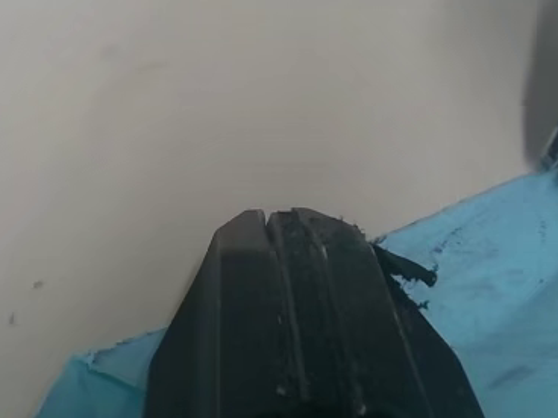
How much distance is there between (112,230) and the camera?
0.317 ft

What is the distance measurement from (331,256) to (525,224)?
0.151 feet

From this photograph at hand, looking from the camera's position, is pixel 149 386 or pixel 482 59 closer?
pixel 149 386

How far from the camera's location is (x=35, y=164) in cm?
10.2

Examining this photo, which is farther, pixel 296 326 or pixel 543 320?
pixel 543 320

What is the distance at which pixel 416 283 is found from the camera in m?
0.097

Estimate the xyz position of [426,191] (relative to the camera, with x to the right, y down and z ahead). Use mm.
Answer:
(26, -3, 108)

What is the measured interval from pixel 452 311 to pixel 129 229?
53 millimetres

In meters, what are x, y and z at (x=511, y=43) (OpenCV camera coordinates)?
(0.048, -0.034, 0.125)

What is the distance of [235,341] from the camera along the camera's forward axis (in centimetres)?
6.2

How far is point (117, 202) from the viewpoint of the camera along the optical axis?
9.9cm

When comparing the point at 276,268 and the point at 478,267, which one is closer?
the point at 276,268

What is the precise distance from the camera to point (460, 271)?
0.098 metres

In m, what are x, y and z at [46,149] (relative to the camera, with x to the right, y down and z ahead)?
(-0.042, -0.011, 0.104)

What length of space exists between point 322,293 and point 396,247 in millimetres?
38

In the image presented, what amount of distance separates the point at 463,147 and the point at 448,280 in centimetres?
2.9

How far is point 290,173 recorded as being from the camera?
0.107m

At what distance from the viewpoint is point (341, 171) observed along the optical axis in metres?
0.108

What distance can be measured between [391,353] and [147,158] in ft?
0.194

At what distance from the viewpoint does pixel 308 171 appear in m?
0.107

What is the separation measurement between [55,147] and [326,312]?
64 millimetres
